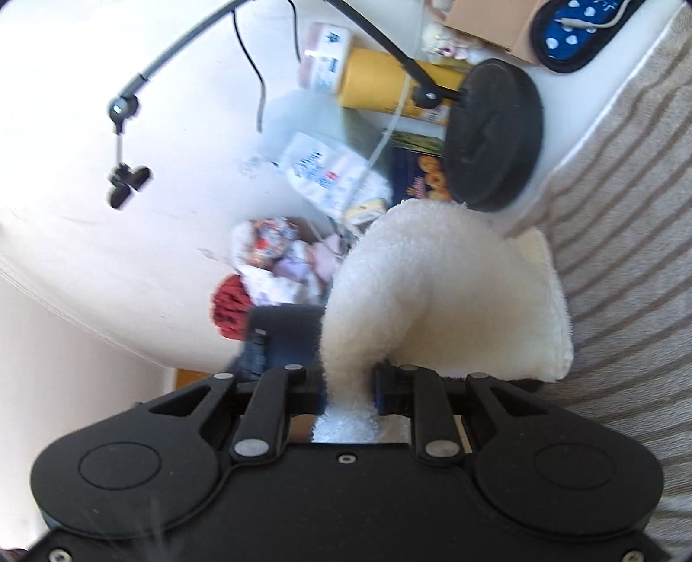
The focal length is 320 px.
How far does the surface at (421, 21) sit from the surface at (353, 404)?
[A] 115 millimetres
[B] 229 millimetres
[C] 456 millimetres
C

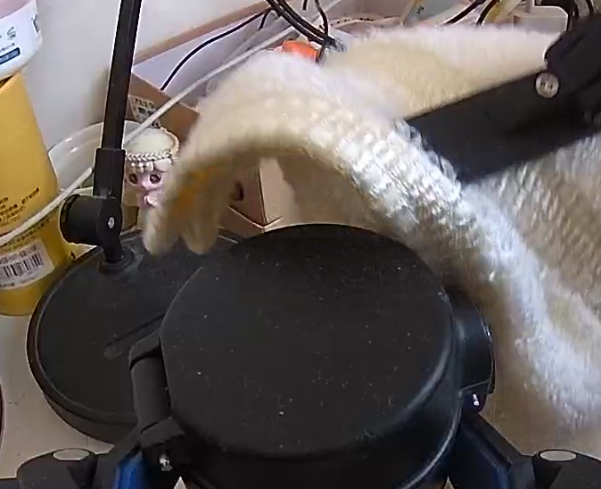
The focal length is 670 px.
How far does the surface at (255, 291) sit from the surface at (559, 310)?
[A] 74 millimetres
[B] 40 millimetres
A

